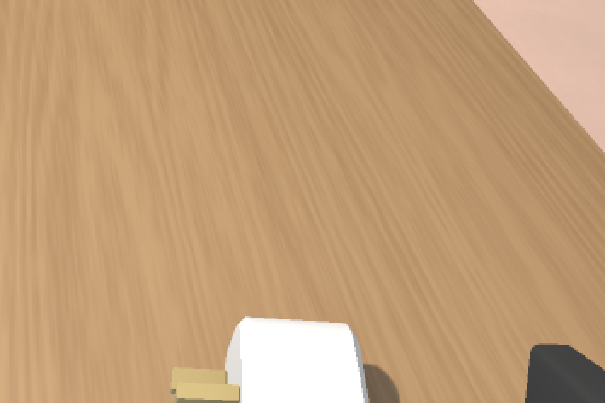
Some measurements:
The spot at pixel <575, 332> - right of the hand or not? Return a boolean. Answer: True
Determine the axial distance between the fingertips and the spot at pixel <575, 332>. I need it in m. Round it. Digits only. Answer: 0.10
